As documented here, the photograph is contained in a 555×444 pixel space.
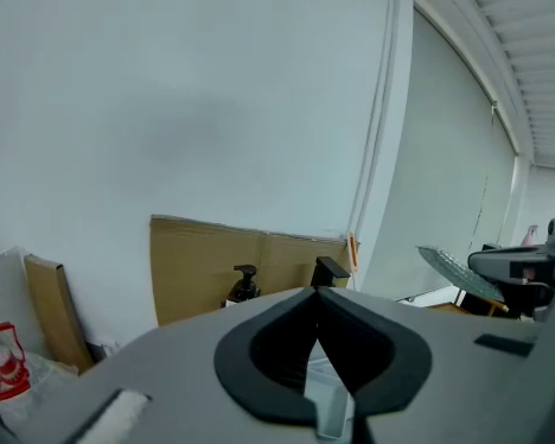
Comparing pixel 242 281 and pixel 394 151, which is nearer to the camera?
pixel 242 281

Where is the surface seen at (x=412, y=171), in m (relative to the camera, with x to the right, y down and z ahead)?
(0.700, -0.255, 0.747)

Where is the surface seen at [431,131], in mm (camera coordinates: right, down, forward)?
(867, -510, 708)

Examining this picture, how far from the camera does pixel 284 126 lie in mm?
438

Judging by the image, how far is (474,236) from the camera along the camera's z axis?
1.212 m

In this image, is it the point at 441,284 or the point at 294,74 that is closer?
the point at 294,74

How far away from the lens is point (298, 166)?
0.477m

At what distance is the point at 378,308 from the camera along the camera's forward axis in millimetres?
75

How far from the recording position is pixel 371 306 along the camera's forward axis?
0.077 metres

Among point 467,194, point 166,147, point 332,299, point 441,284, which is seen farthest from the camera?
point 441,284

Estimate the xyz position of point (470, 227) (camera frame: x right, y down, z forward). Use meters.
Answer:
(1.806, 0.115, 1.121)

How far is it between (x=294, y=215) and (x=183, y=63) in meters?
0.510

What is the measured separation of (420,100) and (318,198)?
0.871 metres

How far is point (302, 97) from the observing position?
1.384 feet

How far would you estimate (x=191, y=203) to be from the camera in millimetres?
445

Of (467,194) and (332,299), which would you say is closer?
(332,299)

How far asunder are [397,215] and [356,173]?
48.2 centimetres

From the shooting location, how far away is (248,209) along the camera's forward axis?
48.0cm

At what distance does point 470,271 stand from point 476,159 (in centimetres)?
171.9

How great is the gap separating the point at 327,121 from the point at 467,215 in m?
1.657

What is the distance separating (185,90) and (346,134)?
46.7 centimetres

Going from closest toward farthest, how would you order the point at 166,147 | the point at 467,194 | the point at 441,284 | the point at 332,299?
1. the point at 332,299
2. the point at 166,147
3. the point at 467,194
4. the point at 441,284

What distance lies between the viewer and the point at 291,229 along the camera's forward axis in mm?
520
